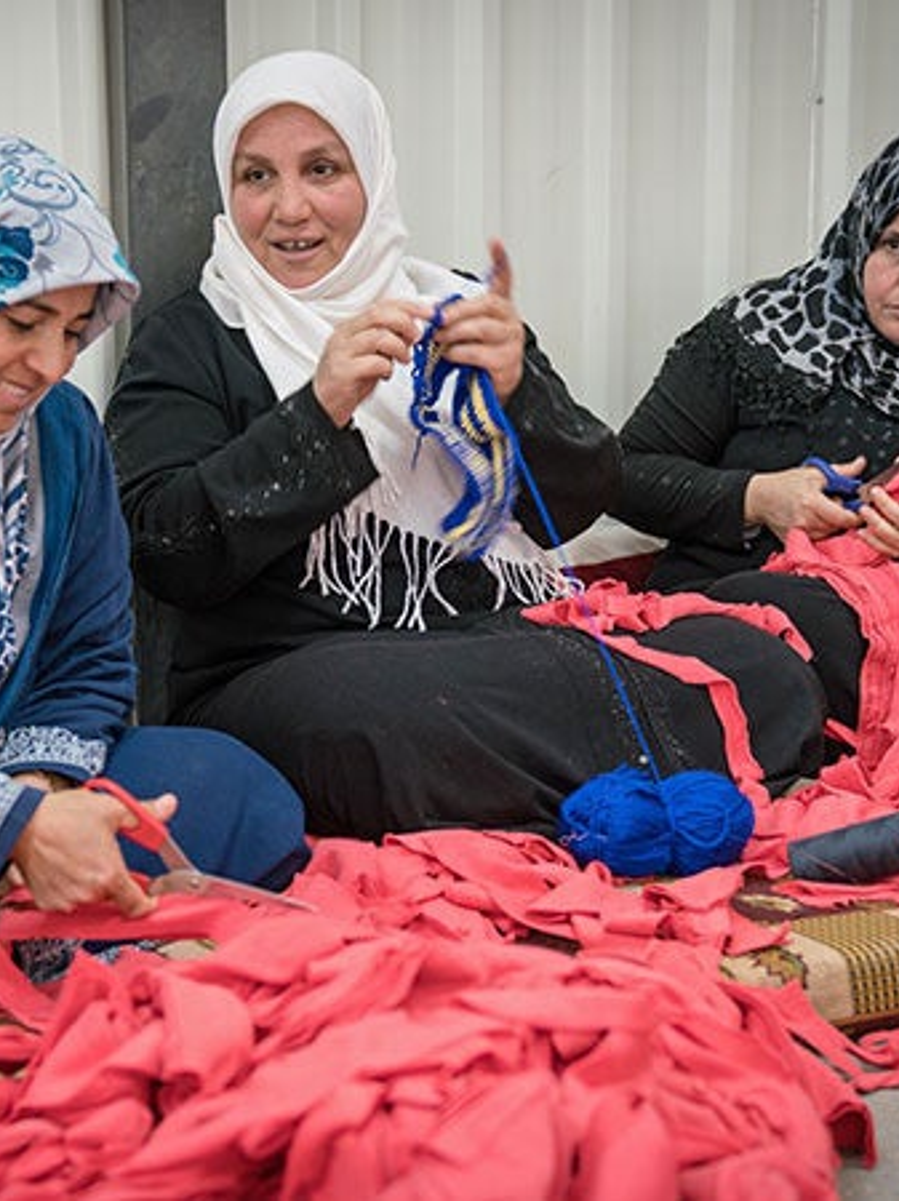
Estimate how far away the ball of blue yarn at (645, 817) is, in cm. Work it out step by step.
Edges: (558, 823), (754, 823)
True size ≈ 24.8 cm
Size in the image = 754 - 558 = 196 px
Focal length ≈ 1810 px
Depth = focal length * true size / size in the image = 1810 * 24.8 / 196 = 229.0 cm
